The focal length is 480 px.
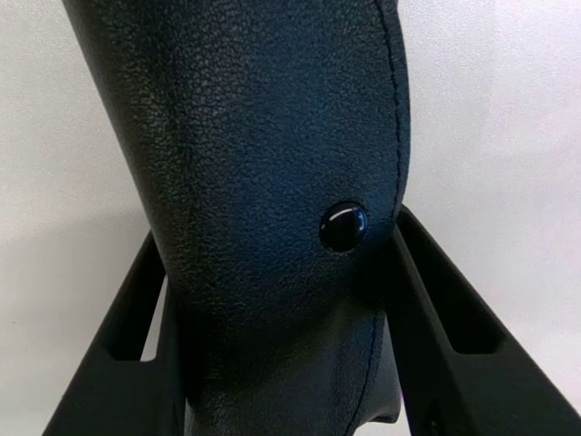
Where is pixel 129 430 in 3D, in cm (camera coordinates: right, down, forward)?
(-2.5, 3.3, 7.1)

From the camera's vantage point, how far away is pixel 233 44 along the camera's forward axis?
81 mm

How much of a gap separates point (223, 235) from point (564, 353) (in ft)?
0.45

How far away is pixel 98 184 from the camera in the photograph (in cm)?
12.8

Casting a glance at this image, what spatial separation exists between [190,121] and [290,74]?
0.78 inches

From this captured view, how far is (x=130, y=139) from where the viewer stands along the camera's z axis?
0.284 feet

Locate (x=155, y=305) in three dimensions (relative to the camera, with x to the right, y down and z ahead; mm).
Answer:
(-31, 20, 106)

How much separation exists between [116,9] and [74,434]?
0.219 ft

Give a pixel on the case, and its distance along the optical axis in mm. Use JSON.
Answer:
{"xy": [243, 142], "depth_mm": 87}

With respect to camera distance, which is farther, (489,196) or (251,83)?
(489,196)

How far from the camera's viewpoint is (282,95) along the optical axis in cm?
8.7

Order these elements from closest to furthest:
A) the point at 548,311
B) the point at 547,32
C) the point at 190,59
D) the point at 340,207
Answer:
1. the point at 190,59
2. the point at 340,207
3. the point at 547,32
4. the point at 548,311

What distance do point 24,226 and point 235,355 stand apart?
0.07 m

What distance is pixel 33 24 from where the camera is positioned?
111 mm

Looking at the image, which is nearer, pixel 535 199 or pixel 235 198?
pixel 235 198

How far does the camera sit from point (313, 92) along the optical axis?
0.09 m

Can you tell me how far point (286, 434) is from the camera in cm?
12.2

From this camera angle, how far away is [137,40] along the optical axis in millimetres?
77
